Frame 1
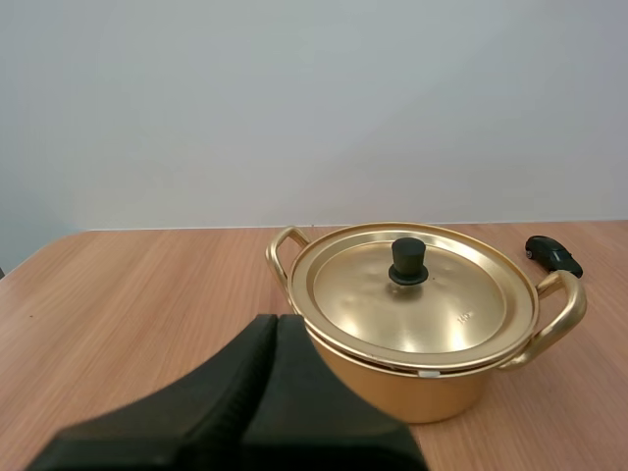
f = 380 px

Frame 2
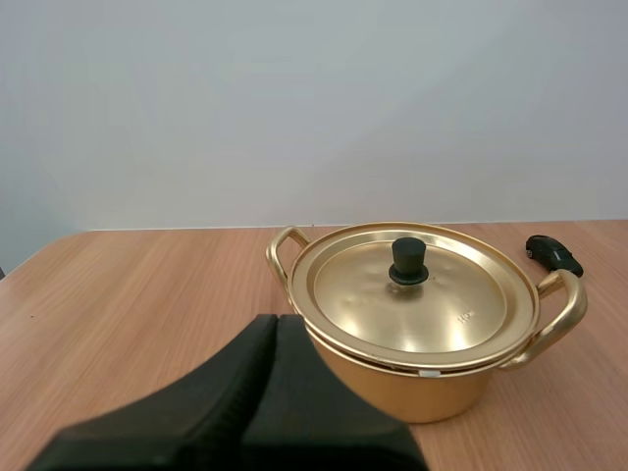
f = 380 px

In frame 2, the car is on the right.
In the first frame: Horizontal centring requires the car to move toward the left.
